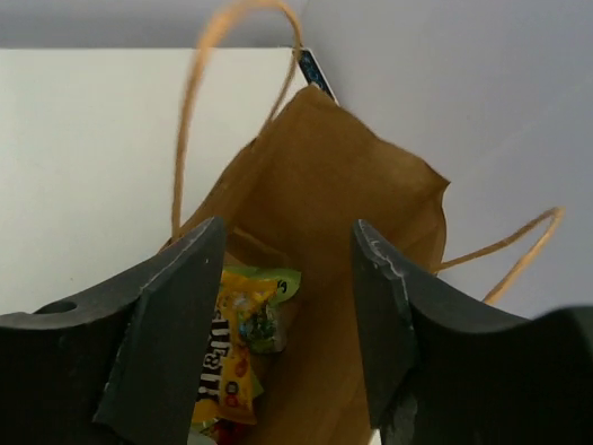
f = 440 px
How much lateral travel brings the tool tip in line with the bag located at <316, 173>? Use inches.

I need to move sideways to line up with the bag, and the move is 0.5in right.

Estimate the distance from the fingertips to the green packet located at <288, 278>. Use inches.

Measured at the fingertips, my distance to the green packet located at <288, 278> is 11.9in.

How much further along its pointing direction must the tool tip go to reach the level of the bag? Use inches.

The forward distance from the fingertips along the approach axis to the bag is 5.2in.

